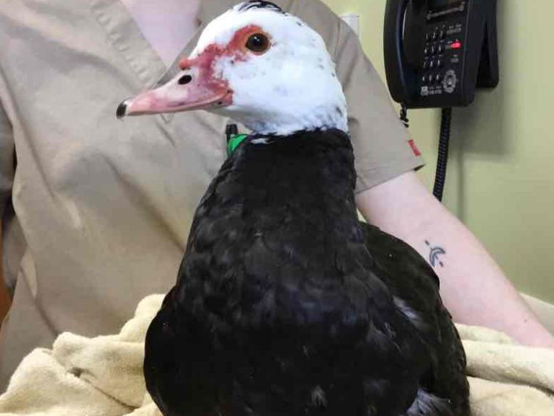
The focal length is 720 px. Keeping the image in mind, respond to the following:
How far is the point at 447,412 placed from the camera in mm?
466

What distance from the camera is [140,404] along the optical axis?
0.58 metres

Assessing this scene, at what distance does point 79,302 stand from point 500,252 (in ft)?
1.65

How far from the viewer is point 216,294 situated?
1.33 ft

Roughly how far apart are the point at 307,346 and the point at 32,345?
1.34ft

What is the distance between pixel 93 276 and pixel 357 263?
331 mm

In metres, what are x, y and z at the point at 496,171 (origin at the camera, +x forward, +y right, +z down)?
(0.87, 0.27, -0.04)

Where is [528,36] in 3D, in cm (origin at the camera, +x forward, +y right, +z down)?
(78, 28, -19)

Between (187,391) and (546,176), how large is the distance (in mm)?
520

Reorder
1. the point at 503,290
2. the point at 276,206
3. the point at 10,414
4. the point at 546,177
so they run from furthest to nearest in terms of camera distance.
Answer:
the point at 546,177, the point at 503,290, the point at 10,414, the point at 276,206

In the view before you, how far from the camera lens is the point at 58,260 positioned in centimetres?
67

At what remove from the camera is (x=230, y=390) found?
40 cm

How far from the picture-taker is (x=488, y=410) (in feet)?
1.78

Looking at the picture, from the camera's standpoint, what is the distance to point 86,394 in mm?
568

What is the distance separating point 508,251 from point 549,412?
1.21 feet

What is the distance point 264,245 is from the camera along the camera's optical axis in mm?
403

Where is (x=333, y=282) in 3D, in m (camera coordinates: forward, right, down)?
(0.40, 0.03, 0.04)

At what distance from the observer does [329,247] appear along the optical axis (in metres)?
0.41

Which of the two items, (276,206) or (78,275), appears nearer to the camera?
(276,206)

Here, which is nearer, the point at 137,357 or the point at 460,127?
the point at 137,357

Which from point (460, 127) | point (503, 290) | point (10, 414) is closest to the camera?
point (10, 414)

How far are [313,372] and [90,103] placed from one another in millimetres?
375
